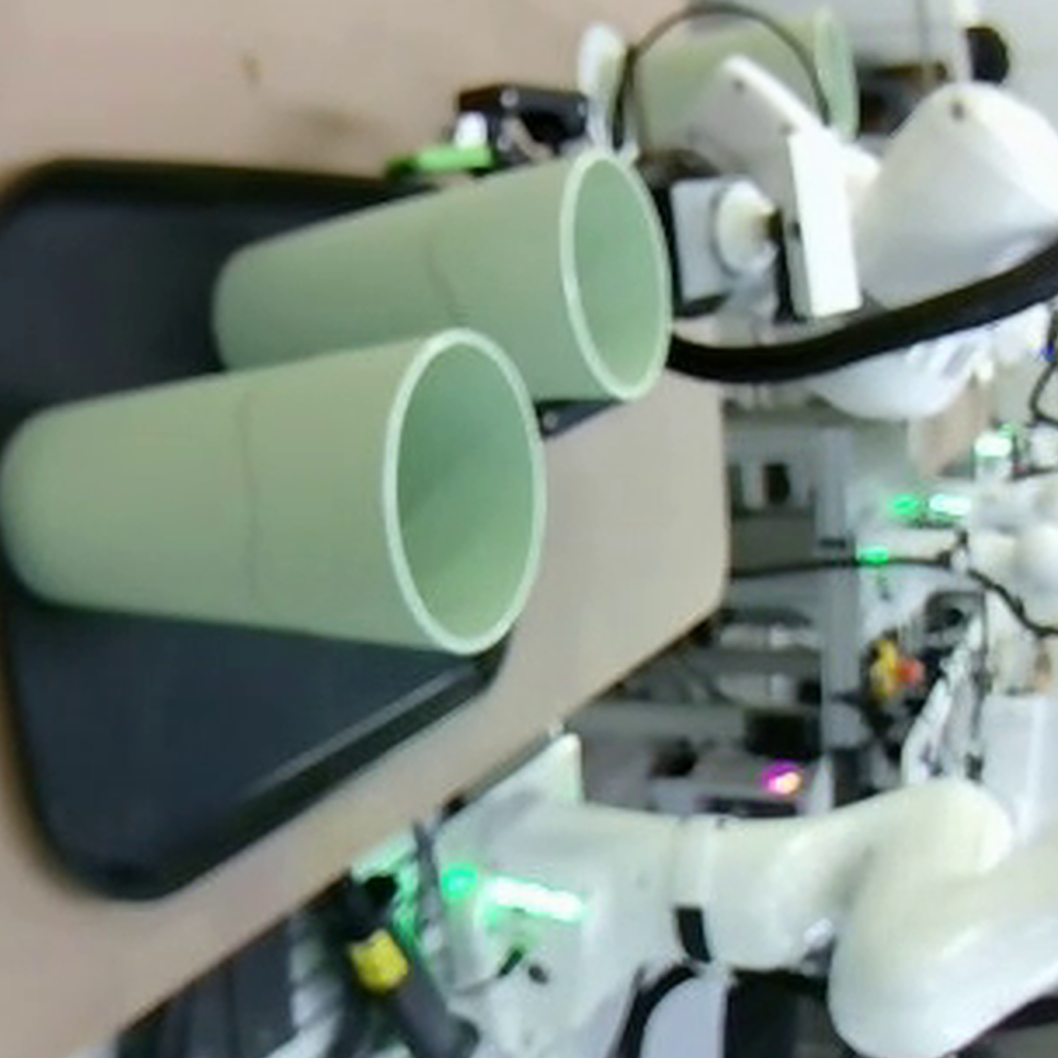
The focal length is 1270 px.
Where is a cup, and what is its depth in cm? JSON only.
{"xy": [353, 492], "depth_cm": 30.6}
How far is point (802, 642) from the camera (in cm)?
267.9
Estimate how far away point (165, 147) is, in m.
0.444
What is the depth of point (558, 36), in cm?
72.9
